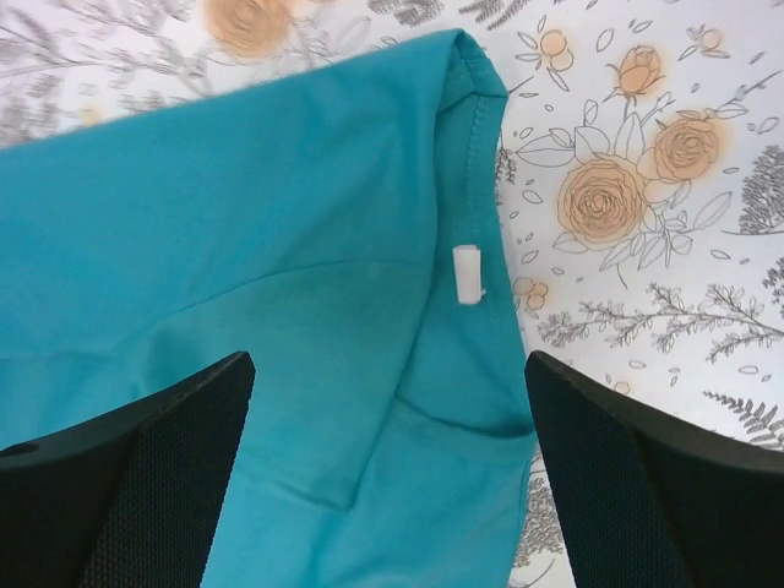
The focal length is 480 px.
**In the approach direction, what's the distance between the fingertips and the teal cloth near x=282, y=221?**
Around 3.7 in

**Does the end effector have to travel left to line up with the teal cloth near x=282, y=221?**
Yes

